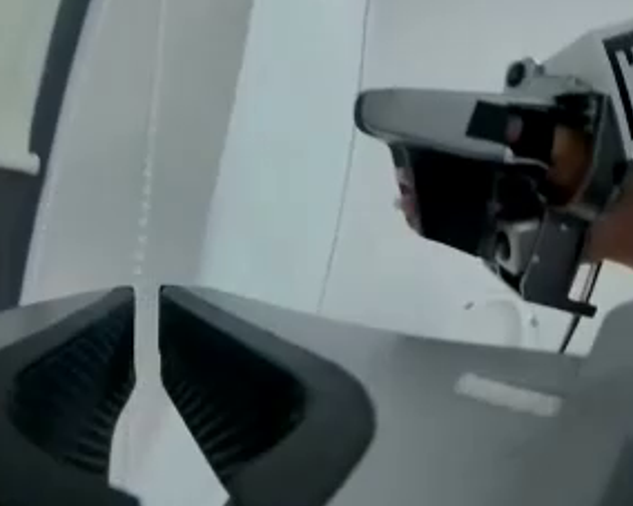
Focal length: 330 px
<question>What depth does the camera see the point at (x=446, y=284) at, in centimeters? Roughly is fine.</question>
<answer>Around 169 centimeters.</answer>
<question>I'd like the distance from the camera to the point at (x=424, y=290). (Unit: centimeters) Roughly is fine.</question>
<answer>Maybe 171 centimeters.</answer>
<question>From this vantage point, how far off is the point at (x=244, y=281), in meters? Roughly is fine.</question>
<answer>I'd estimate 0.39 meters.</answer>
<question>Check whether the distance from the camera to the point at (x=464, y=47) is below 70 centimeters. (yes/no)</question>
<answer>No.</answer>
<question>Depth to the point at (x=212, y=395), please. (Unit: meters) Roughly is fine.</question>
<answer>0.10 meters, roughly.</answer>
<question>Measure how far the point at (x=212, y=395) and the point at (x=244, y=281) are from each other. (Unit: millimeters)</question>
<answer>I'd say 295 millimeters.</answer>
